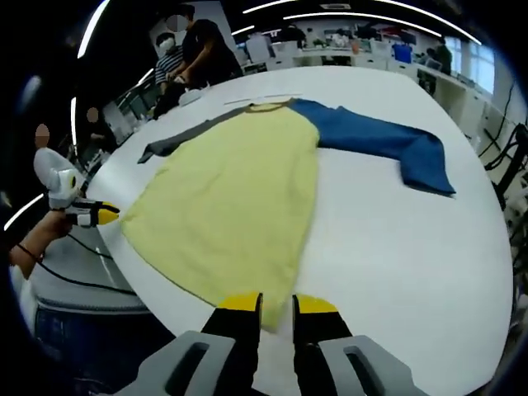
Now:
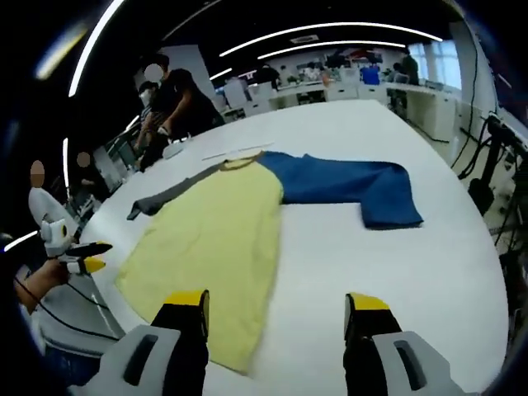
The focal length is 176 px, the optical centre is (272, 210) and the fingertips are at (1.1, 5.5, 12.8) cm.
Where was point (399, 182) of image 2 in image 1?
[434, 151]
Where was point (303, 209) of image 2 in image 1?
[340, 154]
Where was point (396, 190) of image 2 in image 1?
[431, 157]
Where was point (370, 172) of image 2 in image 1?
[407, 135]
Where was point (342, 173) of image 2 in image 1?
[380, 130]
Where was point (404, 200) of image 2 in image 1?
[439, 168]
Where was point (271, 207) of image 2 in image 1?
[307, 149]
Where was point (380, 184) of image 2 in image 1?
[417, 148]
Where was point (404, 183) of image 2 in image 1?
[439, 153]
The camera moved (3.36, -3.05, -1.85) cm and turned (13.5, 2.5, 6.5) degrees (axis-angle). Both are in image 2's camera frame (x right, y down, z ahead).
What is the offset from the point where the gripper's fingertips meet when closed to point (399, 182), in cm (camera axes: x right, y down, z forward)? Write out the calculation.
In image 1: (434, 151)
Lens distortion: too large to triangulate
Depth: about 22.0 cm
Right of the camera: about 19.9 cm
Down from the camera: about -4.3 cm
From the fingertips = (right, down, depth) - fingertips = (19.9, -4.3, 22.0) - (1.1, 5.5, 12.8) = (18.8, -9.8, 9.2) cm
Would closing now pinch that exact spot? no
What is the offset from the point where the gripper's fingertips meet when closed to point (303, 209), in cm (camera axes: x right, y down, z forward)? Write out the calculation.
In image 1: (340, 154)
Lens distortion: too large to triangulate
Depth: about 25.8 cm
Right of the camera = (x - centre x) * depth / focal length = (303 - 272) * 25.8 / 176 = 4.5 cm
Down from the camera = (y - centre y) * depth / focal length = (209 - 210) * 25.8 / 176 = -0.1 cm
From the fingertips = (right, down, depth) - fingertips = (4.5, -0.1, 25.8) - (1.1, 5.5, 12.8) = (3.4, -5.6, 13.0) cm
Would closing now pinch that exact spot? no
